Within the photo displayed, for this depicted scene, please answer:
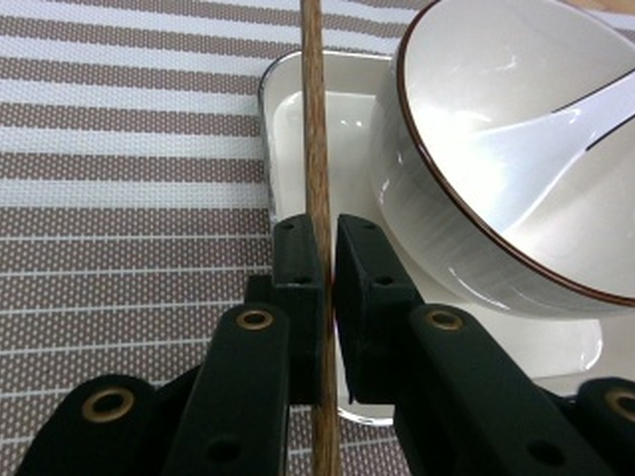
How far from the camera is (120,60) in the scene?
17.5 cm

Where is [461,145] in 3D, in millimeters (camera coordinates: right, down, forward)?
(54, -35, 169)

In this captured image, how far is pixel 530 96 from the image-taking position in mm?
176

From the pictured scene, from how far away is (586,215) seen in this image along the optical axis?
7.15 inches

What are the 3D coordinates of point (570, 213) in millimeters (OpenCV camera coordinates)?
(103, -10, 184)

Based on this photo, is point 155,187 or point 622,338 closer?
point 155,187

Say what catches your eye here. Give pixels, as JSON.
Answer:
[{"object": "stick", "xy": [316, 149]}]

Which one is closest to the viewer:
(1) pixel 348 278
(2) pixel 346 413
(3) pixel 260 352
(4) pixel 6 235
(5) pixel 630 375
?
(3) pixel 260 352

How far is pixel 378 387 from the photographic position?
0.08 m

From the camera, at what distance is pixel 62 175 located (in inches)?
5.89

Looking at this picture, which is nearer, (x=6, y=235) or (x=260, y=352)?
(x=260, y=352)

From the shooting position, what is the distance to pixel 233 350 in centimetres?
6.5

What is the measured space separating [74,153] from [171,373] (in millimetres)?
90

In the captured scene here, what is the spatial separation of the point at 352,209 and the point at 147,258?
82 millimetres

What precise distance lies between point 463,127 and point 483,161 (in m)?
0.02

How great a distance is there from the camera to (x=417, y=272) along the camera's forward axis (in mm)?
173

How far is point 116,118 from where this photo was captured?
0.17 meters
